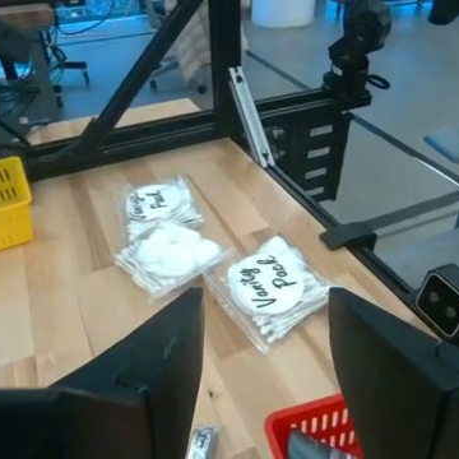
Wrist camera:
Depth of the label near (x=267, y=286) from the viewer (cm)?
About 37.2 cm from the camera.
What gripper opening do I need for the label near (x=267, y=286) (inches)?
I'd say 2.6 in.
